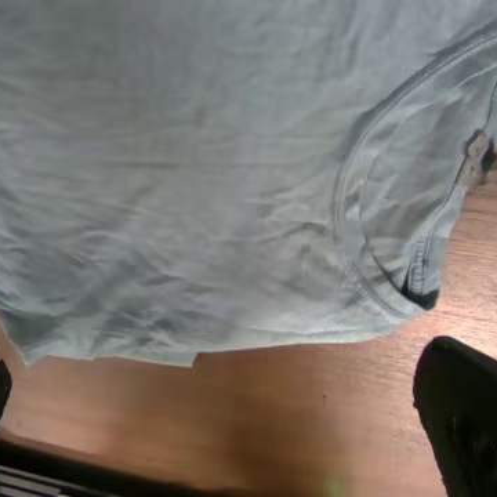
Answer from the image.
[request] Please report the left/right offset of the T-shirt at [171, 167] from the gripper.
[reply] 26mm left
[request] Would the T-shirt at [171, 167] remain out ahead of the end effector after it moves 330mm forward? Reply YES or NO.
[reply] NO
